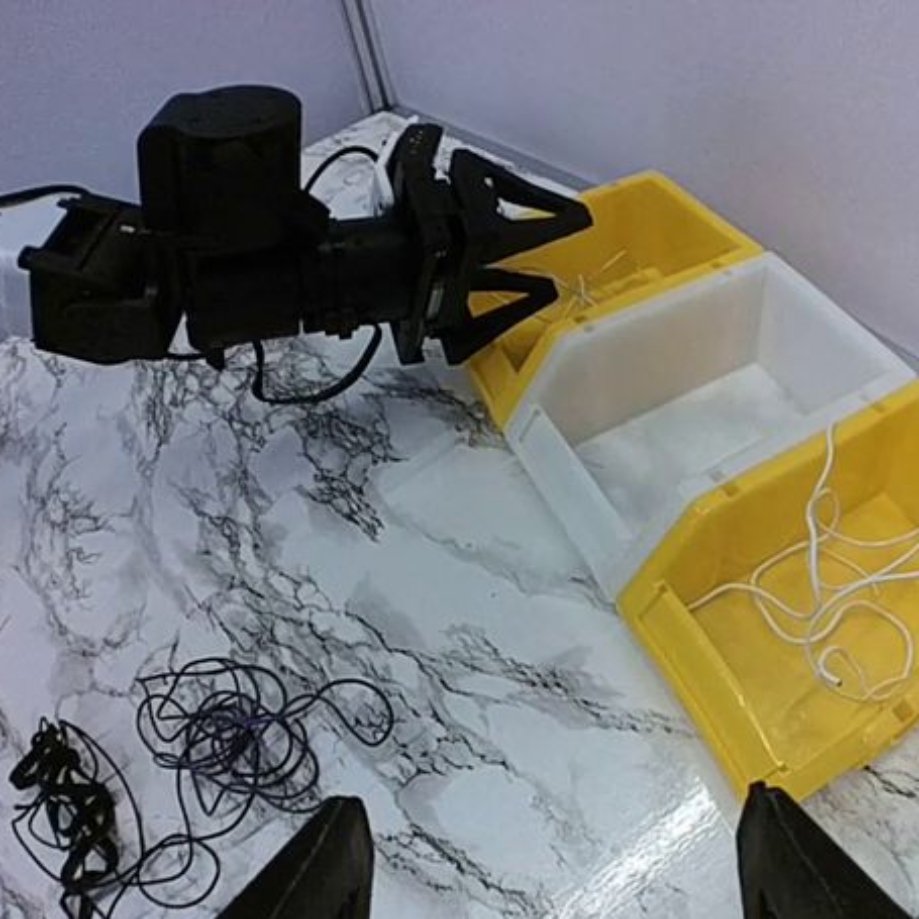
Prompt: If the gripper stays put, does the white plastic bin at (677, 392) need to shift left to align with it?
Response: Yes.

Prompt: are the fingers sitting to the left of the yellow bin at (655, 237)?
Response: Yes.

Prompt: To get to the white plastic bin at (677, 392), does the yellow bin at (655, 237) need to travel up or down in the frame?
Response: Down.

